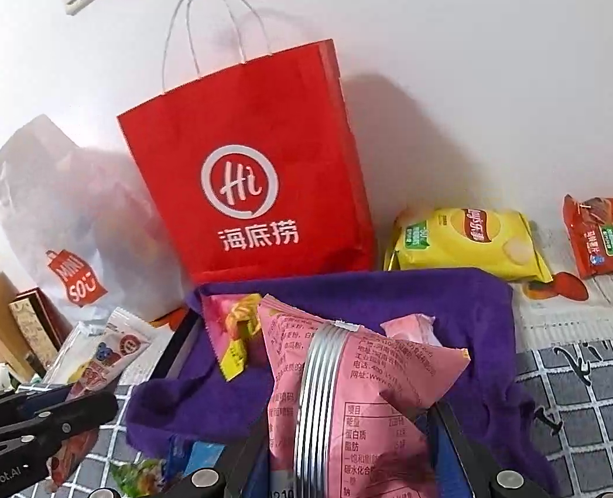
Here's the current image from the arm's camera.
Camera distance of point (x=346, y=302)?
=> 38.2 centimeters
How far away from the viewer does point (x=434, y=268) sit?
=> 36.6 centimeters
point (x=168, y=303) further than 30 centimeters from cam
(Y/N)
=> Y
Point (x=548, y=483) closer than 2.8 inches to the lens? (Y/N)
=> N
